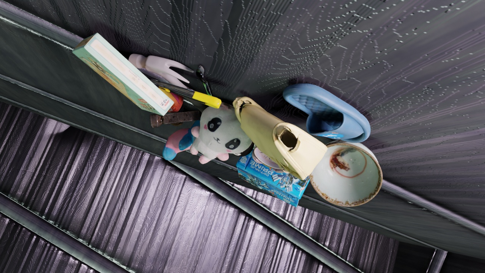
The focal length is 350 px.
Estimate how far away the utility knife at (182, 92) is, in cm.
72.3
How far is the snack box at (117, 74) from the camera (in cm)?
71.5
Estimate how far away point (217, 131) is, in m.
0.802
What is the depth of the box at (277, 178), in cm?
120.6
